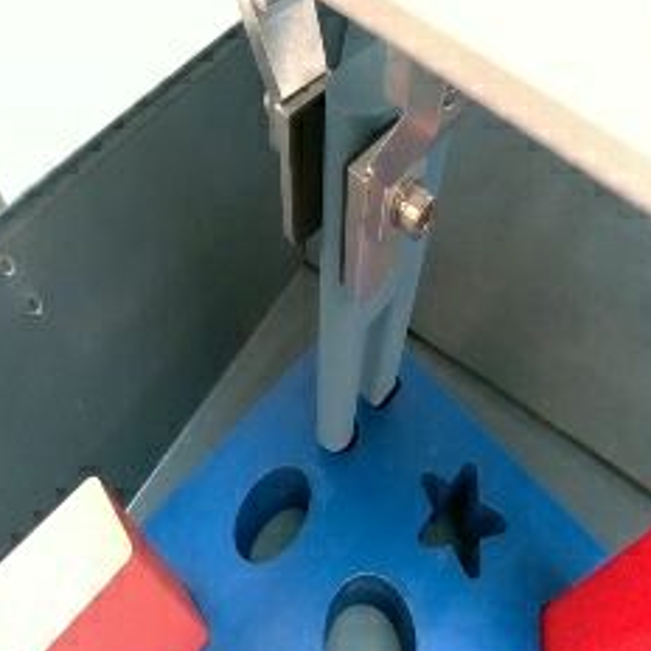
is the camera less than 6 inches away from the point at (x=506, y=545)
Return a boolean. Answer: False
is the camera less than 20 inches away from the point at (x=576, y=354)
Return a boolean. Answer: True
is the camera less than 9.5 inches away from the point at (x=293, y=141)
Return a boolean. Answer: True
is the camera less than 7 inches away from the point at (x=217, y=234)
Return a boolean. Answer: False
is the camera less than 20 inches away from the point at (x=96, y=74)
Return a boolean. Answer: True
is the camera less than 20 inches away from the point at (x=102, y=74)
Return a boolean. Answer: True
